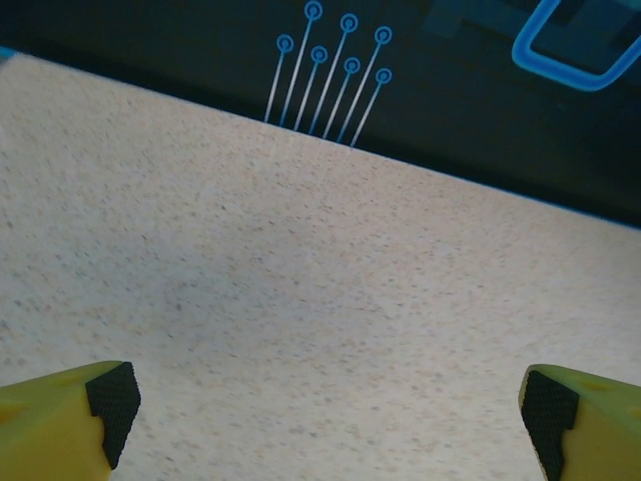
[INFO] 3D distance between the surface at (407,126) and the surface at (139,149): 11.9 inches
[INFO] distance the surface at (422,65) to the surface at (293,402): 14.0 inches
[INFO] lens-to-surface at (139,149) distance: 14.4 inches
[INFO] 3D dist the surface at (209,248) to the surface at (561,281): 15.3 inches
[INFO] the surface at (407,126) depth from viewpoint: 18.7 inches
[INFO] depth of the surface at (422,65): 16.3 inches
[INFO] camera range to the surface at (209,248): 12.7 inches
